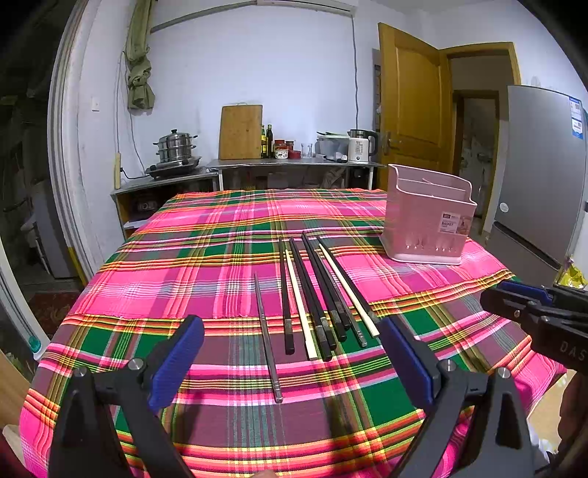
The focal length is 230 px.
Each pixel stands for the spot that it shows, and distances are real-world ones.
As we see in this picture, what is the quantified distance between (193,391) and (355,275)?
233 millimetres

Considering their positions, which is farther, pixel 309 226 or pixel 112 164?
pixel 112 164

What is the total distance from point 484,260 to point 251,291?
41.4 centimetres

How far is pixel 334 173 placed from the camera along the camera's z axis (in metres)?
1.64

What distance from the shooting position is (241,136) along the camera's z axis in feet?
4.90

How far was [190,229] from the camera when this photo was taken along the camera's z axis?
0.43 m

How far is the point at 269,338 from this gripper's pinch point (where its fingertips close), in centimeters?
8.9

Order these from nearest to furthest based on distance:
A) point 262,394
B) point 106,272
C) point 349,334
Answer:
point 262,394 < point 349,334 < point 106,272

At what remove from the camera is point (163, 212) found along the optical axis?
1.768ft

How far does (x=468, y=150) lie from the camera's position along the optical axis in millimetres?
2511

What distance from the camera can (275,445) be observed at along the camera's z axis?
0.11m

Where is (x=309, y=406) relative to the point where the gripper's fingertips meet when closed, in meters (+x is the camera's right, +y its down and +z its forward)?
(0.015, 0.080, 0.011)

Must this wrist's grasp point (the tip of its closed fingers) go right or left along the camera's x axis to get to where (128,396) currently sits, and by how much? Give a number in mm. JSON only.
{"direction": "left", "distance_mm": 50}

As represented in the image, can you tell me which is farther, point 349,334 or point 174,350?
point 349,334

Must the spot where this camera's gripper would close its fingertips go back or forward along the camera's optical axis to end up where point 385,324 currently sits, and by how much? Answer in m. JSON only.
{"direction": "back", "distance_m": 0.030}

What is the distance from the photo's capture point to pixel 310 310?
234 mm

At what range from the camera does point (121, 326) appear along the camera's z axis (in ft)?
0.64

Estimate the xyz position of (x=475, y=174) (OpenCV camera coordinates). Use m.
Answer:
(3.097, -1.321, 2.679)

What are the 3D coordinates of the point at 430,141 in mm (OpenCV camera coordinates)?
(1178, -935, 1471)

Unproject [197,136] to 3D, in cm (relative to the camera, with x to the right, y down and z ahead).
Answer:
(-64.9, -80.5, 133.0)

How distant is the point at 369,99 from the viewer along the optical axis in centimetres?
155.6

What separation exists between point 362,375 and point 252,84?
6.102ft

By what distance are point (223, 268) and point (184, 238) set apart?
14.0 centimetres

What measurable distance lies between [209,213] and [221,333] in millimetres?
365

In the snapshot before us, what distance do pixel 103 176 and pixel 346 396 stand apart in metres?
1.50

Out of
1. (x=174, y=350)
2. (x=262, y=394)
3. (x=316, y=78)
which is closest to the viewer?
(x=174, y=350)

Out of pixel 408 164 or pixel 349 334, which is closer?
pixel 349 334
